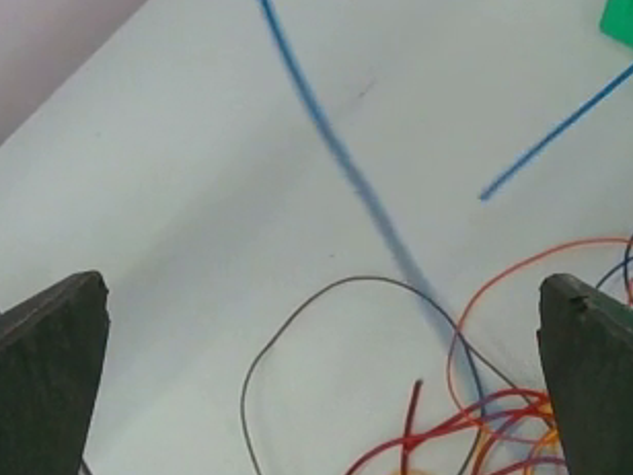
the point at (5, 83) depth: 0.730m
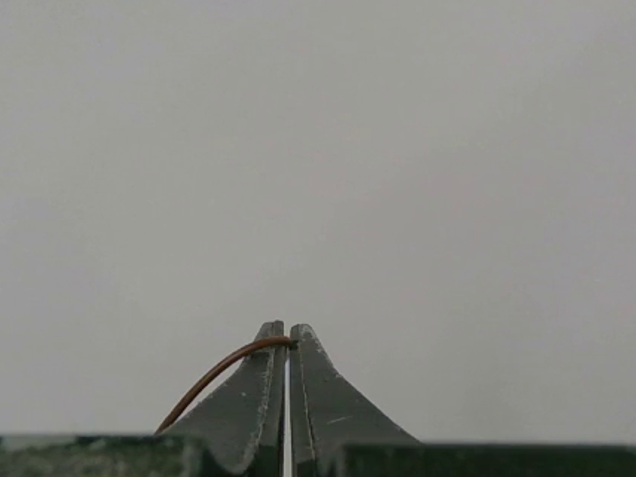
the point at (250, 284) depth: 0.398m
